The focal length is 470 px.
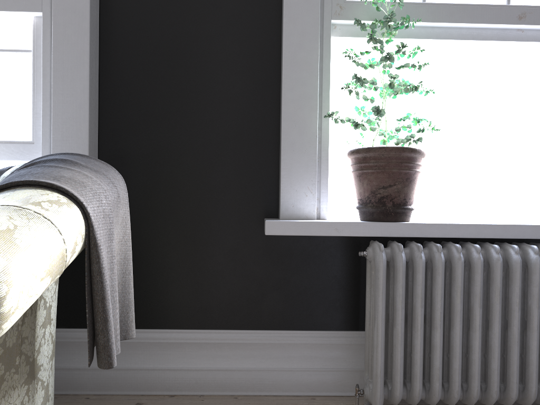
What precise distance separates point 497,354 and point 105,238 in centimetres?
178

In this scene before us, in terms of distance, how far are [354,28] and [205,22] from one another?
0.76 metres

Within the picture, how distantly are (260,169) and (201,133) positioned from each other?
35 centimetres

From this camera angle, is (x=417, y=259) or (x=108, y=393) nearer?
(x=417, y=259)

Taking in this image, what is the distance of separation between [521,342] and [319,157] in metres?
1.29

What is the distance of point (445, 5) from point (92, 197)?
6.65ft

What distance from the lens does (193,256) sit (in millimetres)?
2424

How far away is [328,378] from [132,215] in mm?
1315

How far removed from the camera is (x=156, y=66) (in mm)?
2400

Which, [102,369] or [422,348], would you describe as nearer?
[422,348]

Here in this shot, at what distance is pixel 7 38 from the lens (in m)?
2.35

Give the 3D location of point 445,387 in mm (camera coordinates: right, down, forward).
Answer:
(812, 813, 2158)

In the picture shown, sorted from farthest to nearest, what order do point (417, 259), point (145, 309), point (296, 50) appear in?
1. point (145, 309)
2. point (296, 50)
3. point (417, 259)

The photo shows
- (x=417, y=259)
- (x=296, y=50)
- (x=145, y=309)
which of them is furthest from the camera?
(x=145, y=309)

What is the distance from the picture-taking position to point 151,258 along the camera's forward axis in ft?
7.94

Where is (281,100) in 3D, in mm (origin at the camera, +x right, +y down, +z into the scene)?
(58, -545, 2287)

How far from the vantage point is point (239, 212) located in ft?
7.96

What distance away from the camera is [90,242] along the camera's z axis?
1086mm

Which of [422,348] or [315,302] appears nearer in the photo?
[422,348]

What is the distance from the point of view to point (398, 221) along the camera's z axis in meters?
2.17

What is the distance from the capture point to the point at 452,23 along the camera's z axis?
2327 mm

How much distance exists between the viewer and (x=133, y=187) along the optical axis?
7.90ft

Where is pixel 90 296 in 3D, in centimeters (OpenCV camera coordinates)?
(-43, 20, 111)
